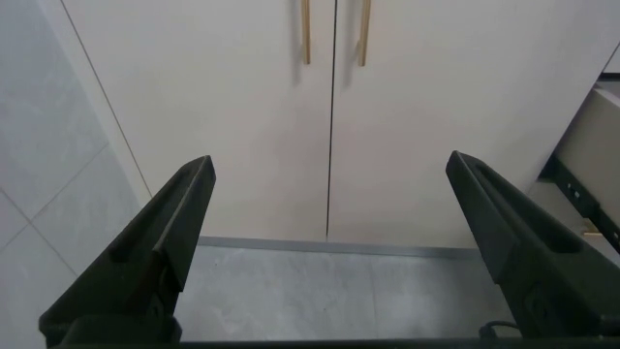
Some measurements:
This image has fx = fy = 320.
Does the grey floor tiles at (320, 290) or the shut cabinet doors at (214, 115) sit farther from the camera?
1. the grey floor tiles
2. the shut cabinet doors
1.
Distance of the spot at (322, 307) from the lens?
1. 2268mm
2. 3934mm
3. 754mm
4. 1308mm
3.
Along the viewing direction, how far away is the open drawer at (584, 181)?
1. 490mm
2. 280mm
1.
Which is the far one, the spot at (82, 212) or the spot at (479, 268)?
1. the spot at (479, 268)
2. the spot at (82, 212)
1.
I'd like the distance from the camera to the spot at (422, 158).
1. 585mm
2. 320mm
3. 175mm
1.
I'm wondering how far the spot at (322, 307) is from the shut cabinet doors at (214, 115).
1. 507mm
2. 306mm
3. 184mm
1.
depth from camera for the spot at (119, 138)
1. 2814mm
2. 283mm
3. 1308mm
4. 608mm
4.
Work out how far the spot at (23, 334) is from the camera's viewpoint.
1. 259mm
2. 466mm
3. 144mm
2.
